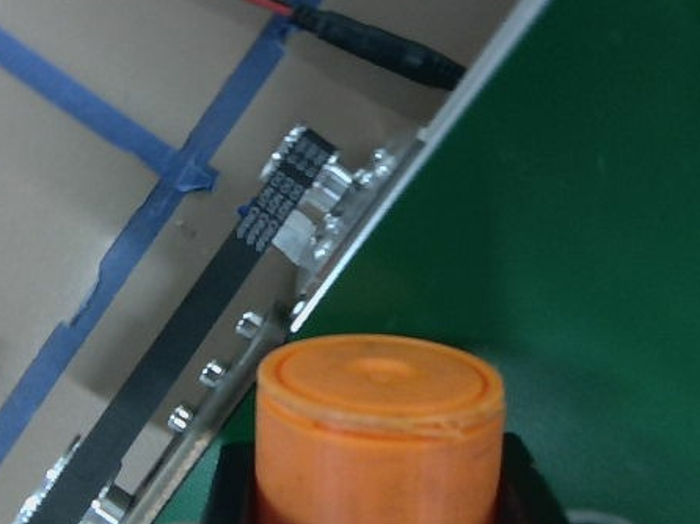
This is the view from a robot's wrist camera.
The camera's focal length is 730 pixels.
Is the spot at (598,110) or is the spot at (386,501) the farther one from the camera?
spot at (598,110)

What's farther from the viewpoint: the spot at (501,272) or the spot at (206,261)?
spot at (206,261)

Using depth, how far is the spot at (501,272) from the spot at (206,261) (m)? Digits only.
0.106

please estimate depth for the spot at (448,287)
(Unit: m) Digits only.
0.168

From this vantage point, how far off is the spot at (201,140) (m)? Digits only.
0.228

